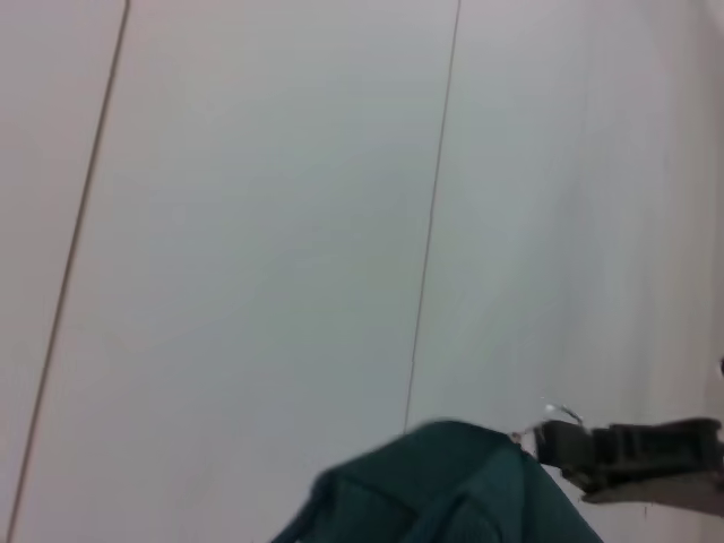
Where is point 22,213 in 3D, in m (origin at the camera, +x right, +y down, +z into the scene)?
(-0.202, -0.038, 0.422)

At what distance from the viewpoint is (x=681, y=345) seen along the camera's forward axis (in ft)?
4.58

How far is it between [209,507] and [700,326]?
4.274 feet

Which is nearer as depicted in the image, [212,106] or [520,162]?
[212,106]

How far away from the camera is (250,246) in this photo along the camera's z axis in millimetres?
556

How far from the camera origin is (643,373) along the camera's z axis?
48.38 inches

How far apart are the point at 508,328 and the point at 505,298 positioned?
0.04 m

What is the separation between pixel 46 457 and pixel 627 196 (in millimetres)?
1021

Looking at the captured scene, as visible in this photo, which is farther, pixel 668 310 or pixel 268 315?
pixel 668 310

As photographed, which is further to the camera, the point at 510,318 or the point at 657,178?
the point at 657,178

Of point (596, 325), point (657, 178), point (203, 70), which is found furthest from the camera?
point (657, 178)

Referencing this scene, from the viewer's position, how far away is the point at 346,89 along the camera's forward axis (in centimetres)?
64.7

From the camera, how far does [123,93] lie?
475mm

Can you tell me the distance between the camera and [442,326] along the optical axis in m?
0.76

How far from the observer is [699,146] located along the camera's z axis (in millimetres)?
1504

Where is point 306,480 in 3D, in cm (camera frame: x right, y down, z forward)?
(-4.2, 17.7, 59.7)

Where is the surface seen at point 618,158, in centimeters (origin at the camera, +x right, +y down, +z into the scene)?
(43.5, -19.3, 114.6)

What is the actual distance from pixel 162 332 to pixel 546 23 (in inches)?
28.52

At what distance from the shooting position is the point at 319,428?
0.61 metres

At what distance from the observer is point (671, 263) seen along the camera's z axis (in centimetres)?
135.0

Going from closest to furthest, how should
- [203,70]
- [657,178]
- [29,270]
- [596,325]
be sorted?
1. [29,270]
2. [203,70]
3. [596,325]
4. [657,178]

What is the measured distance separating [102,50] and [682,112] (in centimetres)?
127.7

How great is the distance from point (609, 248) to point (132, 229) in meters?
0.85
